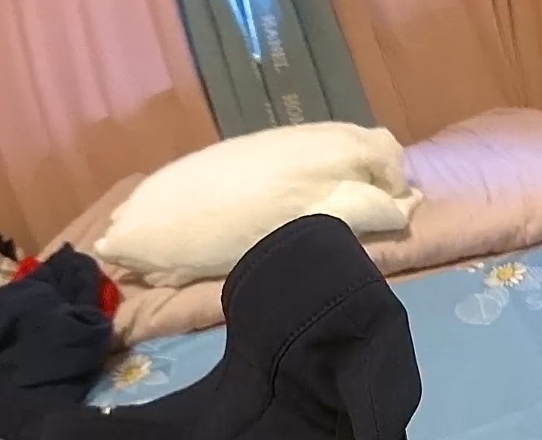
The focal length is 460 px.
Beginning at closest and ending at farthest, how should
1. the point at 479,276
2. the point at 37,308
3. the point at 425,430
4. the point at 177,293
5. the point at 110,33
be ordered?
the point at 425,430 < the point at 479,276 < the point at 37,308 < the point at 177,293 < the point at 110,33

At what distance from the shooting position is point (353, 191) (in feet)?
2.204

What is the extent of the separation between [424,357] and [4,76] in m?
1.635

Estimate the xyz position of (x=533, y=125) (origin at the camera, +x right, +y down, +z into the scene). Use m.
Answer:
(0.581, -0.242, 0.924)

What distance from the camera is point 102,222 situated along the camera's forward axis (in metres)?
1.296

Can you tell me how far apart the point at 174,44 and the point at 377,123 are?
66.6 cm

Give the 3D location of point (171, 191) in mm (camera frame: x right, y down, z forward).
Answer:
(-172, -52, 789)

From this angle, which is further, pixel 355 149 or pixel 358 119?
pixel 358 119

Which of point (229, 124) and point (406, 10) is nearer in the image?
point (406, 10)

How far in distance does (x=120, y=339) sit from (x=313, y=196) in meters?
0.418

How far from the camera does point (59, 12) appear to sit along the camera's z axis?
4.417 ft

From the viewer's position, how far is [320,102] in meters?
1.345

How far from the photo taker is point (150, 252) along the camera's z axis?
779mm

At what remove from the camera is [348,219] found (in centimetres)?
66.5

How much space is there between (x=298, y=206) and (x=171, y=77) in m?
0.883

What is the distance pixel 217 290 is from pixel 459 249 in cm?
38.7

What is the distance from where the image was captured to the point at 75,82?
1425mm

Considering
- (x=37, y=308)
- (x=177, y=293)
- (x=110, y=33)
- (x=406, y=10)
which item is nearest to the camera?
(x=37, y=308)

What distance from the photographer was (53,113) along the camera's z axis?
1.460 metres

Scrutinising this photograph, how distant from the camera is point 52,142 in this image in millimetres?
1487

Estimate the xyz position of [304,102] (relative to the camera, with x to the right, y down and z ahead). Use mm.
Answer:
(90, -354, 1360)

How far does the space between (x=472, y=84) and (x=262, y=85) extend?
0.623 m
